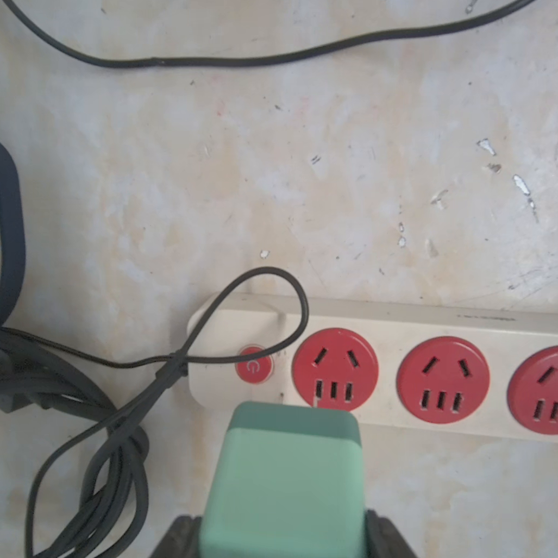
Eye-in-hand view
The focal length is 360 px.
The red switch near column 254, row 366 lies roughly 7 centimetres from the fingertips.
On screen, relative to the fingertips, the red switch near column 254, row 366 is higher.
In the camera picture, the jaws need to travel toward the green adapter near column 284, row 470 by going up.
